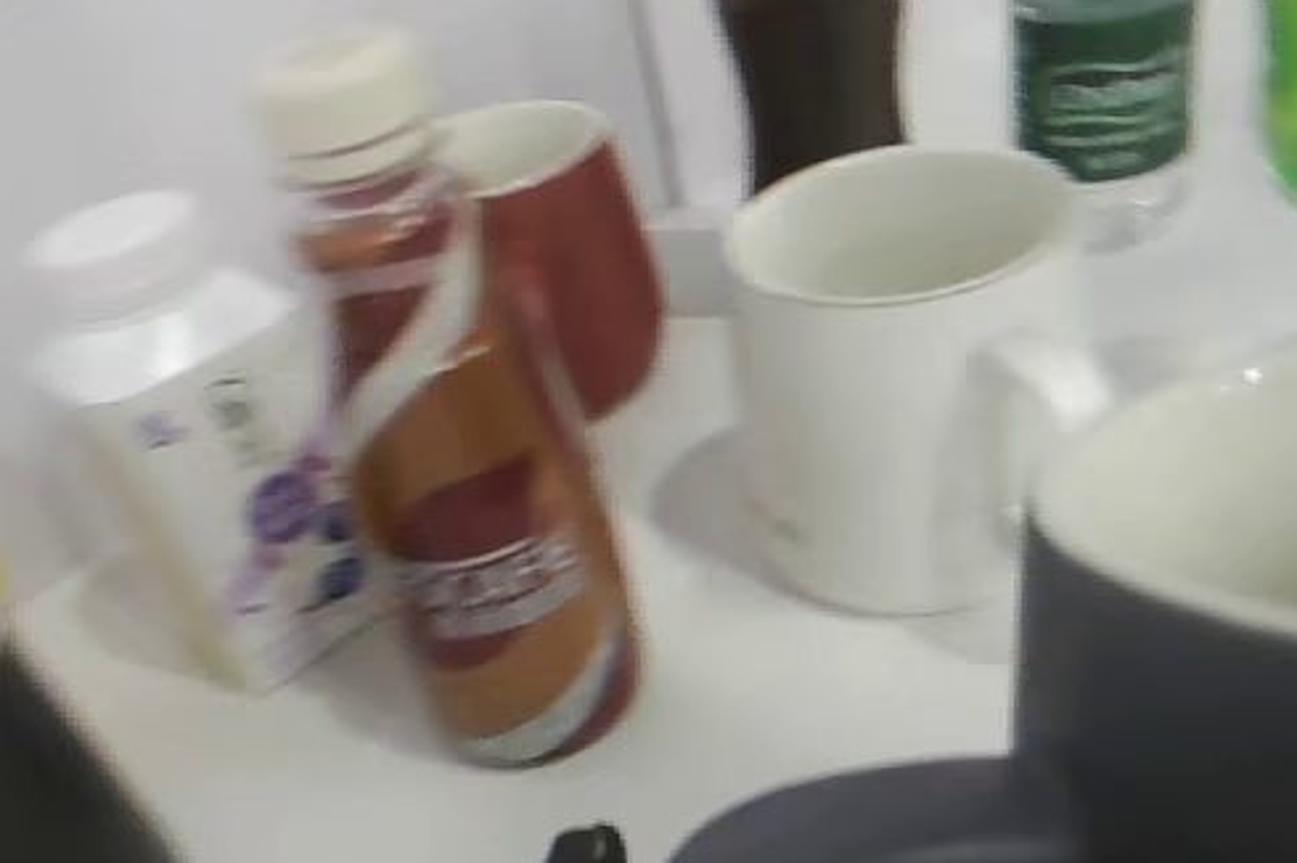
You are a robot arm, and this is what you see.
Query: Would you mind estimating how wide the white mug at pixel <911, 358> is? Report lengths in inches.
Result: 3.2
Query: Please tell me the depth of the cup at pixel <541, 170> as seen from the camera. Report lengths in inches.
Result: 15.7
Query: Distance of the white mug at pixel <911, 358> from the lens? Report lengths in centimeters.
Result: 28.3
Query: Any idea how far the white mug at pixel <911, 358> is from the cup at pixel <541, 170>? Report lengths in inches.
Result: 6.5
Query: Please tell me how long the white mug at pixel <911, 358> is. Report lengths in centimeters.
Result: 12.1
